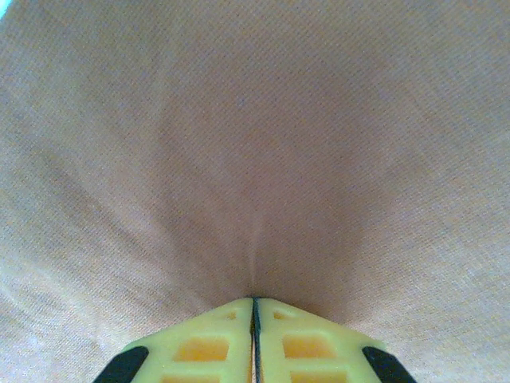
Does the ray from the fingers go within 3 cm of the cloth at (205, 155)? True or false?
false
